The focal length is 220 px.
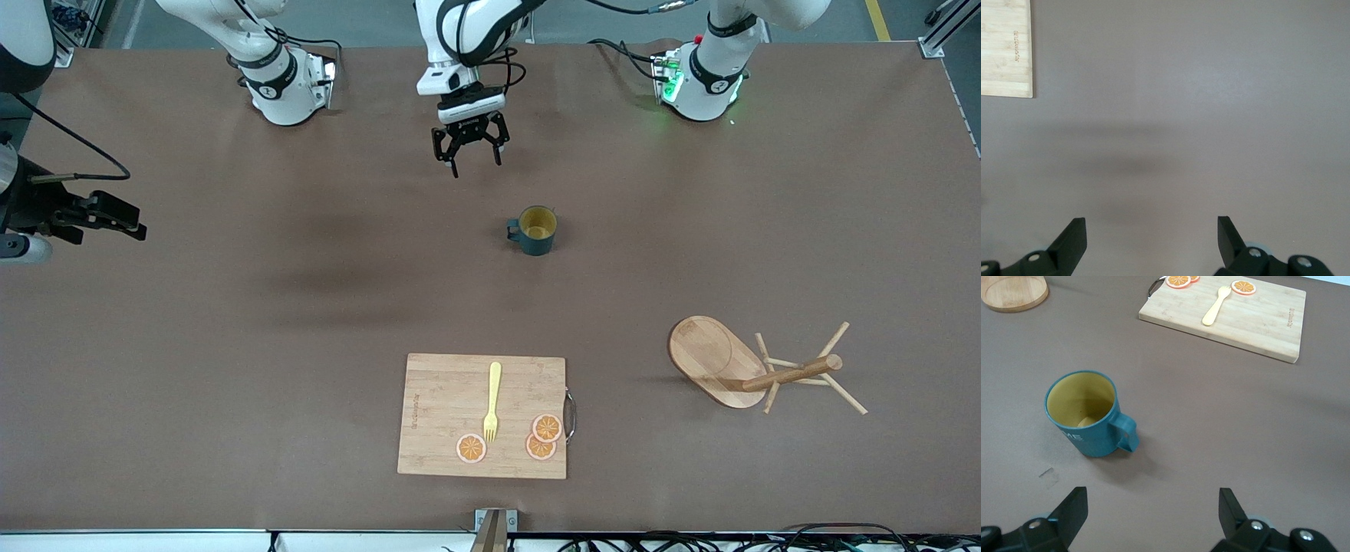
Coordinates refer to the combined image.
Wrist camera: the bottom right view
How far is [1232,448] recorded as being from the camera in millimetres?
336

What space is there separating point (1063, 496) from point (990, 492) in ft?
0.318

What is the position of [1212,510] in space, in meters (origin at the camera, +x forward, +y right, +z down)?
(0.289, 0.060, 0.123)

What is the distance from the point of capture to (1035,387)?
38.2cm

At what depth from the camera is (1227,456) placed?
12.95 inches

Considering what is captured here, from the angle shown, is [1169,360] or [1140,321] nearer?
[1169,360]

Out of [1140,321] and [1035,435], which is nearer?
[1035,435]

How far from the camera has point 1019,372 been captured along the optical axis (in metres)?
0.396

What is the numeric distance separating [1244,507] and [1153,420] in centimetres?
18.0

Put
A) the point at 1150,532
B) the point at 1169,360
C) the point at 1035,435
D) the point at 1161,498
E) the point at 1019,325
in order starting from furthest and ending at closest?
1. the point at 1019,325
2. the point at 1169,360
3. the point at 1035,435
4. the point at 1161,498
5. the point at 1150,532

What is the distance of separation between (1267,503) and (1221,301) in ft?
1.369

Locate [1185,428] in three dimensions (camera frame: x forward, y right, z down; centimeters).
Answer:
(35.0, 2.8, 1.8)

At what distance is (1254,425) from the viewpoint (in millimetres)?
357

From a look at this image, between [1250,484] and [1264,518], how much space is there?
0.044 m

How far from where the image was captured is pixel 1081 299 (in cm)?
51.0

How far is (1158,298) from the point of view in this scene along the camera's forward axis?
1.616 ft

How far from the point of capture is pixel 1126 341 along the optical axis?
17.47 inches
